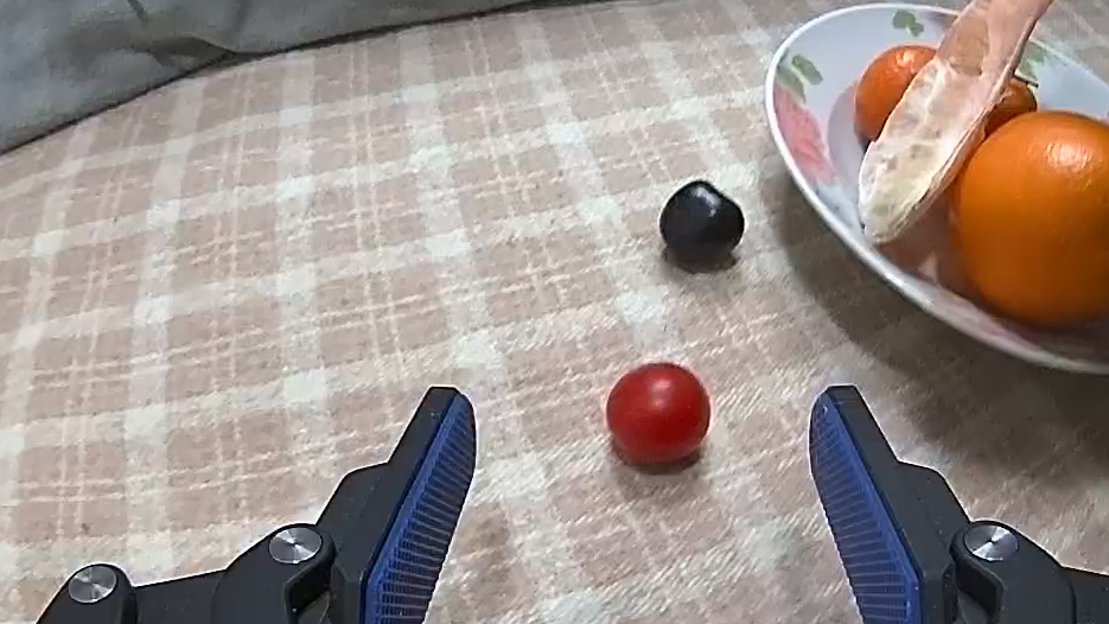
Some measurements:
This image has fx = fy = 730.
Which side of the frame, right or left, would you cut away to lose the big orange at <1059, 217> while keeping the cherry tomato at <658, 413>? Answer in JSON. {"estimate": "right"}
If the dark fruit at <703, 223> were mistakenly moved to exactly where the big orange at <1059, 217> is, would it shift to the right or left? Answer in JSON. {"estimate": "right"}
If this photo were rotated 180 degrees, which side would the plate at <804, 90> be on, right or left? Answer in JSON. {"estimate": "left"}
